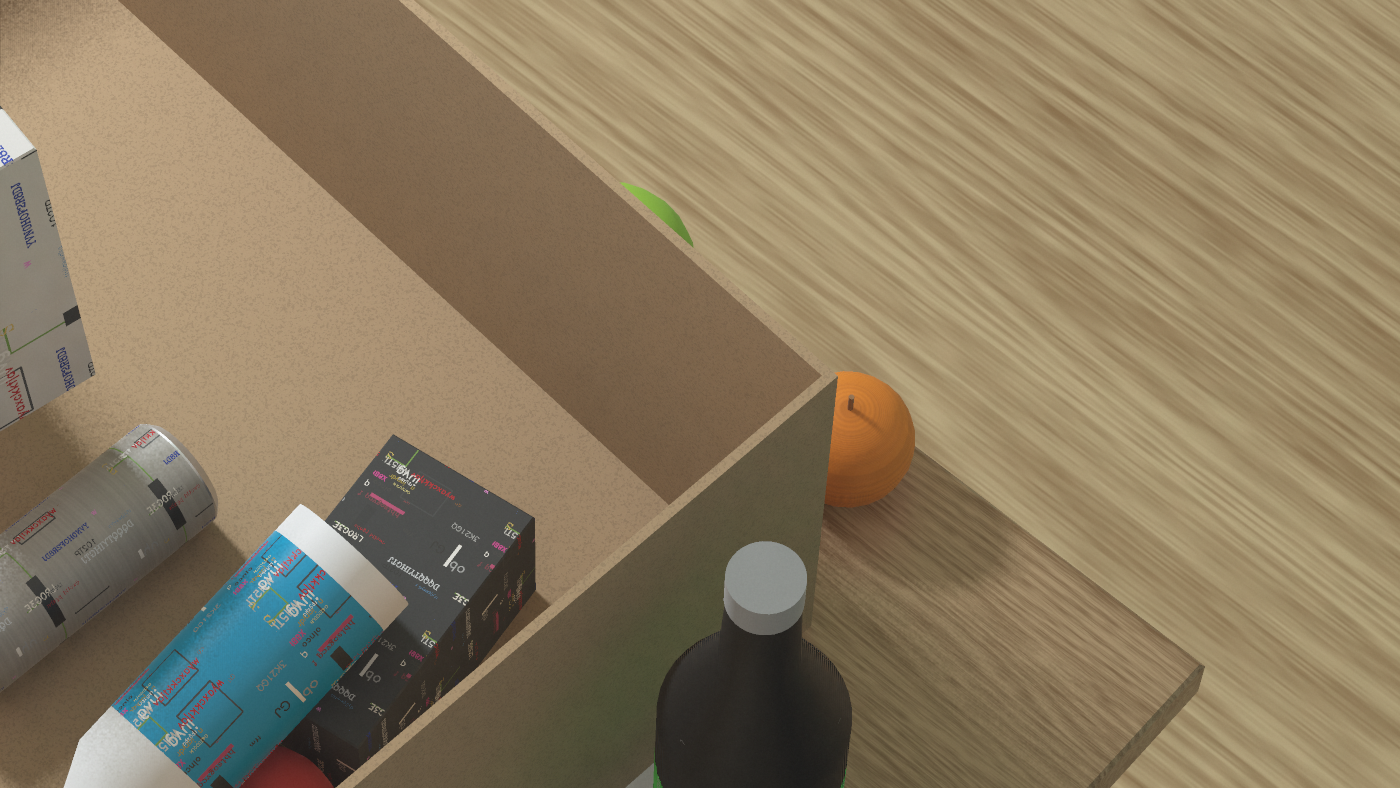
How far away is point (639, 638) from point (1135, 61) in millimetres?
1508

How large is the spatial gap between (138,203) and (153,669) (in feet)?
1.029

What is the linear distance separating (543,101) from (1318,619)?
0.671m

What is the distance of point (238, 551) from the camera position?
1.948 metres

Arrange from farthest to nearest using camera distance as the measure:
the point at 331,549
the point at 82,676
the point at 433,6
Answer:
1. the point at 433,6
2. the point at 82,676
3. the point at 331,549

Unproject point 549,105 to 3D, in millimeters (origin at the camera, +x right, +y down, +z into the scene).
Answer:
(-108, -207, 3181)

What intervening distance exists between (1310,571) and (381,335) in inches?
45.65

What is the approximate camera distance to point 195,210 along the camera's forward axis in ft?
6.677

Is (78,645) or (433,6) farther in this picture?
(433,6)

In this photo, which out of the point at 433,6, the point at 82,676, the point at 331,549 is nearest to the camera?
the point at 331,549

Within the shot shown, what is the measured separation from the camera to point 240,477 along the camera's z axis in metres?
1.967

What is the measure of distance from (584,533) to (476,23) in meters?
1.304

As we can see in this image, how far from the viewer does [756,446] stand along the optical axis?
68.29 inches

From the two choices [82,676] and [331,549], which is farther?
[82,676]

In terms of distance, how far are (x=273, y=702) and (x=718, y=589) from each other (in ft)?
0.615

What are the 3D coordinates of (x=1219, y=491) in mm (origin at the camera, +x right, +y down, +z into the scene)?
(357, 67, 3038)

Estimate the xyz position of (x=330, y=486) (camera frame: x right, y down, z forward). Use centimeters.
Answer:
(-16.4, 4.1, 196.6)

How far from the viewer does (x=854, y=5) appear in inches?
127.20

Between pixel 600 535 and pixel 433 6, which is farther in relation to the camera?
pixel 433 6

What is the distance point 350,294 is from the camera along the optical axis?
201.5cm

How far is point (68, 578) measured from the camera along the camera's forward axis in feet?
6.191

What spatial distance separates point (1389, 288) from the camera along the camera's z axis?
10.246 feet

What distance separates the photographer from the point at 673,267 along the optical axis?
70.61 inches
